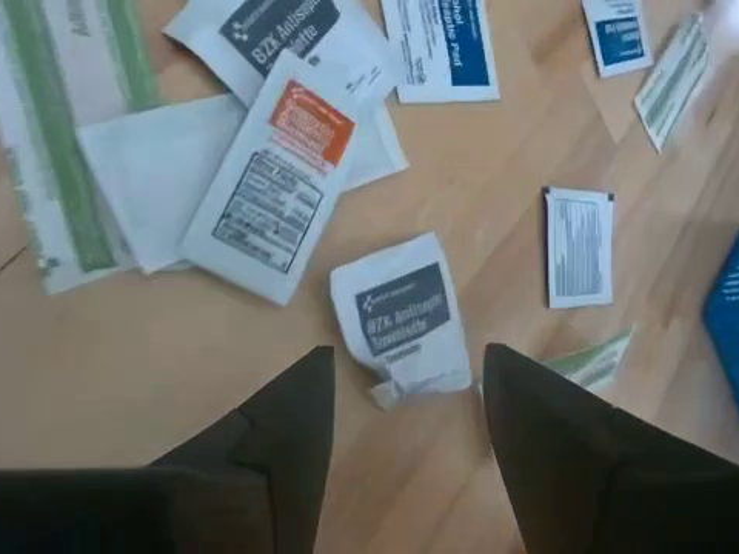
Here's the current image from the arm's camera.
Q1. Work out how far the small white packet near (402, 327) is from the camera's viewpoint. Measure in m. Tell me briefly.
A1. The z-distance from the camera to the small white packet near (402, 327) is 0.154 meters.

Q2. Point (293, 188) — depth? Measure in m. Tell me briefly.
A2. Point (293, 188) appears at a camera distance of 0.131 meters.

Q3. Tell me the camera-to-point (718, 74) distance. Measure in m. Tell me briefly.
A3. From where the picture was taken, point (718, 74) is about 0.301 meters away.

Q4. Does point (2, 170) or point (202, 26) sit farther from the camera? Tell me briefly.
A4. Looking at point (2, 170) and point (202, 26), the one further back is point (202, 26).

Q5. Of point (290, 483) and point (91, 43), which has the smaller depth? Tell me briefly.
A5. Weighing point (290, 483) against point (91, 43) for camera distance, the nearer is point (290, 483).

